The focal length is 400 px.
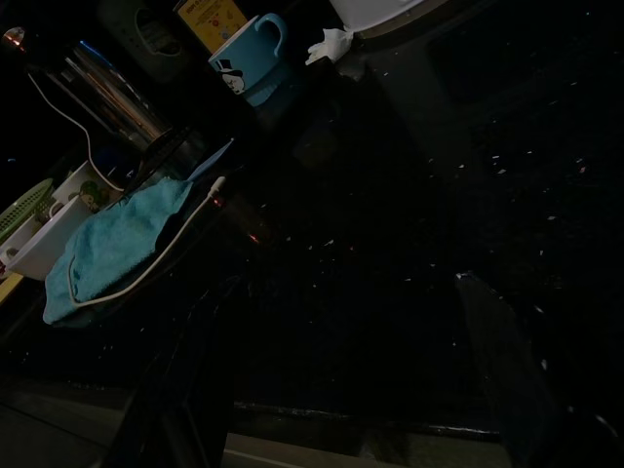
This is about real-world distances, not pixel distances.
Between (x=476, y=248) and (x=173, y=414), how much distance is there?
0.124 meters

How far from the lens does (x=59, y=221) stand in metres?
0.563

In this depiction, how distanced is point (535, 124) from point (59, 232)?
0.604 m

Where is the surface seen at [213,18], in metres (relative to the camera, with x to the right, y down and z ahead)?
(-0.139, -0.294, 0.540)

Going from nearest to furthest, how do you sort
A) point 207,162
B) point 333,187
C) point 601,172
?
point 601,172 → point 333,187 → point 207,162

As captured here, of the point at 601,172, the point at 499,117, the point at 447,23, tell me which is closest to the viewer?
the point at 601,172

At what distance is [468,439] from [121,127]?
0.583m

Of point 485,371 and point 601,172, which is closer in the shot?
point 485,371

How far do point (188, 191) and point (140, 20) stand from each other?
0.883 ft

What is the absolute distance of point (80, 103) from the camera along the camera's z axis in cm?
51.8

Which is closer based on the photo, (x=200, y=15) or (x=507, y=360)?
(x=507, y=360)

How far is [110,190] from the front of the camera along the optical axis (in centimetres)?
66.7

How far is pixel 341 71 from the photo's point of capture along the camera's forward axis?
15.74 inches

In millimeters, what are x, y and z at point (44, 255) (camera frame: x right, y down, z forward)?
(-380, 33, 554)

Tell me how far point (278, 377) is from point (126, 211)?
1.161 ft

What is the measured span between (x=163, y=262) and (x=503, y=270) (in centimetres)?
29.8

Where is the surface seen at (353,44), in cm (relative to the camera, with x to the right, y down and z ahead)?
(4.2, -20.5, 42.9)

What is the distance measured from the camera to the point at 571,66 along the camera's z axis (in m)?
0.187

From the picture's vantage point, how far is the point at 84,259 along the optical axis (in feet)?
1.484

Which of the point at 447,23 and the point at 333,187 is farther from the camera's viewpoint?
the point at 447,23

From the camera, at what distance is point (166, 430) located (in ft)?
0.207

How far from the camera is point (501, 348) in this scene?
3.17 inches

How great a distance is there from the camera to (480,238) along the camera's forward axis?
0.505ft
